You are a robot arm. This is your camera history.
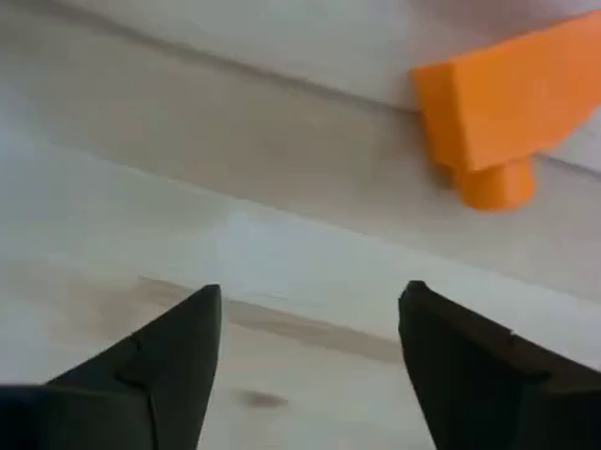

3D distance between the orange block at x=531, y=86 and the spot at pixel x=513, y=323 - 114 mm.
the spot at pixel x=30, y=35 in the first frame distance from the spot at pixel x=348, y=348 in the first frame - 181 mm.
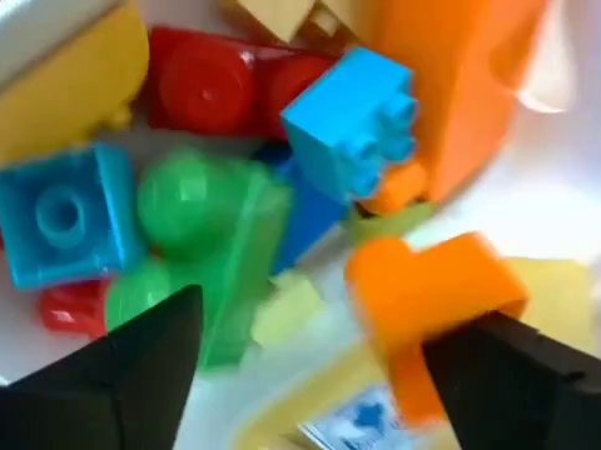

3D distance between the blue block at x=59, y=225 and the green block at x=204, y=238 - 38 mm.
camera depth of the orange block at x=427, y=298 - 87 mm.
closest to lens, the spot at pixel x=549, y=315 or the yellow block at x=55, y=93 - The yellow block at x=55, y=93.
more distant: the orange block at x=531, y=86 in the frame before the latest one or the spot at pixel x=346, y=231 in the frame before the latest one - The spot at pixel x=346, y=231 in the frame before the latest one.
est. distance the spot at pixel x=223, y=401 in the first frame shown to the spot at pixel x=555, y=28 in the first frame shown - 196 mm.
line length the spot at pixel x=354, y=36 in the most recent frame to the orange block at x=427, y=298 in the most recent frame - 87 mm.
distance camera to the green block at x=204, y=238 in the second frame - 110 mm.
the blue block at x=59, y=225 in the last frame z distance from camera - 102 mm.
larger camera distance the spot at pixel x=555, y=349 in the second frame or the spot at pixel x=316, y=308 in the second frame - The spot at pixel x=316, y=308 in the second frame.
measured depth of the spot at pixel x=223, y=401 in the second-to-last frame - 191 mm.
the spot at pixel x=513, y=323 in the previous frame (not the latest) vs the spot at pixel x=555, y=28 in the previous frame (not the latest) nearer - The spot at pixel x=555, y=28 in the previous frame (not the latest).
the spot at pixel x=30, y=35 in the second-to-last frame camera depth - 138 mm.
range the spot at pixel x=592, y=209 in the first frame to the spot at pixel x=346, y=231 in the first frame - 110 mm.
